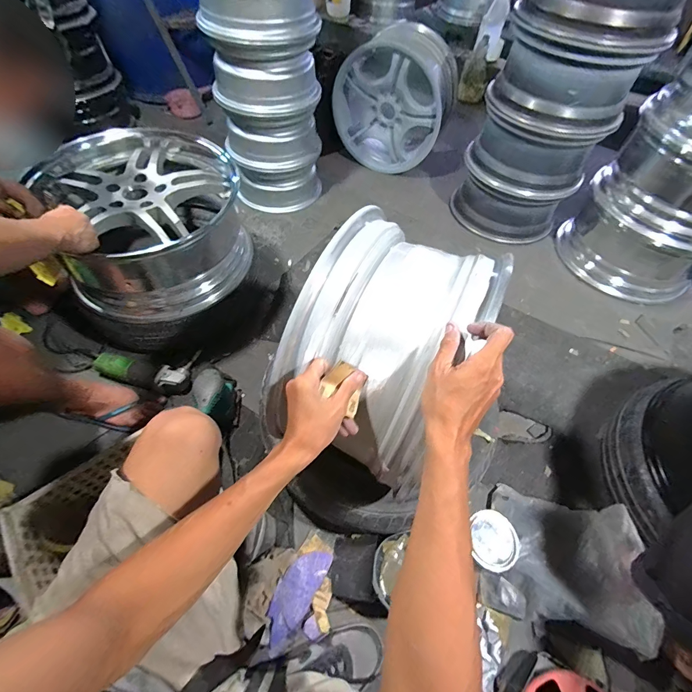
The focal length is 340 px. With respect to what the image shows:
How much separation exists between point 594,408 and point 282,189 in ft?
4.207

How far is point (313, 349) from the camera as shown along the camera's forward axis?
46.5 centimetres

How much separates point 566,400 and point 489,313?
2.372 feet

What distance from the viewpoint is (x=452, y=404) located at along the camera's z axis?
36.8 cm

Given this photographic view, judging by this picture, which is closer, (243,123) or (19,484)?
(19,484)

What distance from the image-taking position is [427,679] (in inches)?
10.65

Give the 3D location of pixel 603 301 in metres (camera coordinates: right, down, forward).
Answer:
(0.865, -0.149, 1.155)

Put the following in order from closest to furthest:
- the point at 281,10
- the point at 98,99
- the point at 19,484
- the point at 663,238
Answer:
the point at 19,484, the point at 281,10, the point at 663,238, the point at 98,99

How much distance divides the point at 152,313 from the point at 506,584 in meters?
1.007

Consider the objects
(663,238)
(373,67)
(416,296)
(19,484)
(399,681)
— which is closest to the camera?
(399,681)

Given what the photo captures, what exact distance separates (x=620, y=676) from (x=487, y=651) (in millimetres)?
275

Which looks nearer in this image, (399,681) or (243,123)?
(399,681)

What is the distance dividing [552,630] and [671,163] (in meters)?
1.255

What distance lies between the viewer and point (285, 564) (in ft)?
2.310

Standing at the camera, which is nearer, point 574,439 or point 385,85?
point 574,439

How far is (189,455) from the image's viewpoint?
0.437 metres

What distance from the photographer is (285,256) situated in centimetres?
127.0

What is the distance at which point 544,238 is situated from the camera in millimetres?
1326

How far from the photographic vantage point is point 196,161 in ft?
3.286

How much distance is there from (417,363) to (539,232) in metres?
1.185

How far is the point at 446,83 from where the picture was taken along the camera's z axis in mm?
1343

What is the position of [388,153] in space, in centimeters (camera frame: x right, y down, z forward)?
(18.5, -84.1, 150.7)

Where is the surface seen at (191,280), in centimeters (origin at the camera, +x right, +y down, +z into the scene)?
(-38.3, -16.2, 85.1)
